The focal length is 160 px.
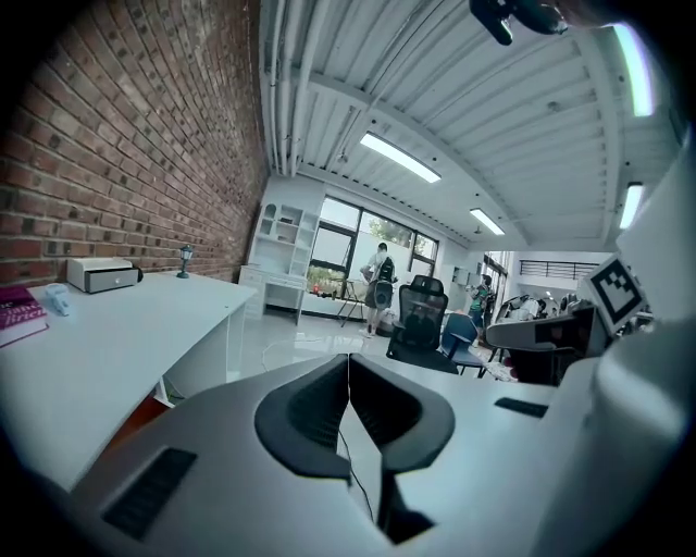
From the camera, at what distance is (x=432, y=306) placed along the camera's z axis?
1.466m

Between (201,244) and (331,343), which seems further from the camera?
(331,343)

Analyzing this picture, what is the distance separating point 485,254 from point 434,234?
5.152ft

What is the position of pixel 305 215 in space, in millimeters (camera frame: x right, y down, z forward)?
(-719, -1071, 2762)

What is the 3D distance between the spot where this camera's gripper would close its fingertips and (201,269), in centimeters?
176.3

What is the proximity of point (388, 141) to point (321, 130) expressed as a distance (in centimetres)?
107.8

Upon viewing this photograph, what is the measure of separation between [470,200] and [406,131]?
2.060 m

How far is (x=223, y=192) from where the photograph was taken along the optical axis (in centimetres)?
125.5

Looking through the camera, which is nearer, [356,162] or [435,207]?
[356,162]

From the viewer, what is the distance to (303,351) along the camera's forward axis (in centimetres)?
174.4

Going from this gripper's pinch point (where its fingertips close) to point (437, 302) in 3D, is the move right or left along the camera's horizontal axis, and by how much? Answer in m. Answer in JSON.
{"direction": "right", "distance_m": 0.880}

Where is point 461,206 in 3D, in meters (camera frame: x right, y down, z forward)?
(2.407, -1.468, 2.864)

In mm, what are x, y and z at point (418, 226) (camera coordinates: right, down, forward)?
(1849, -1276, 3926)

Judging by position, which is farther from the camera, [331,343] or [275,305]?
[275,305]

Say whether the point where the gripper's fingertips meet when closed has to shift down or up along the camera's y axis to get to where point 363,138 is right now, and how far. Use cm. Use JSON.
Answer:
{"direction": "up", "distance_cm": 161.2}

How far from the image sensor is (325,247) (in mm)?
3440

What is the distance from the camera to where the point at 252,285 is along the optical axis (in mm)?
2235

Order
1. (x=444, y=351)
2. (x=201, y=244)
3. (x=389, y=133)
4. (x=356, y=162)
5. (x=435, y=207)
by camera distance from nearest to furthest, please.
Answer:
1. (x=201, y=244)
2. (x=444, y=351)
3. (x=389, y=133)
4. (x=356, y=162)
5. (x=435, y=207)

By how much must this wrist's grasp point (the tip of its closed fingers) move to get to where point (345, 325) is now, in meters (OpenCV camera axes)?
(-0.020, 0.873, 2.906)

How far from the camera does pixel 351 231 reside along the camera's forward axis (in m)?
3.566

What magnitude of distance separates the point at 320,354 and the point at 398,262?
9.852 feet

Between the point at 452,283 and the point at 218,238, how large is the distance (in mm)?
4675

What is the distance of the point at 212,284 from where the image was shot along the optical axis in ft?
2.693

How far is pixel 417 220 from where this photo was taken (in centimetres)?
376.8

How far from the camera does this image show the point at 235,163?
127.1 cm

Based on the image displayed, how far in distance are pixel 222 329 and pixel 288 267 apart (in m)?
2.183

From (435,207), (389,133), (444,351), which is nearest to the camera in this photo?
(444,351)
